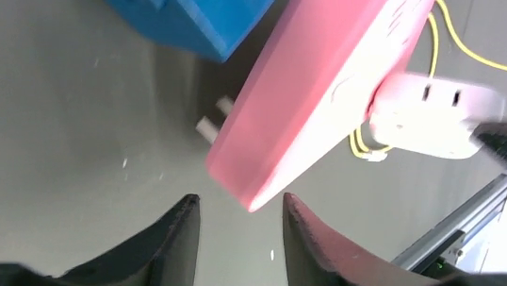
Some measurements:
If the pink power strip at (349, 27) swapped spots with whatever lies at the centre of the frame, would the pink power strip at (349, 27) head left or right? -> left
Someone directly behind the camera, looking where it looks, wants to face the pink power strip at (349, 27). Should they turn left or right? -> right
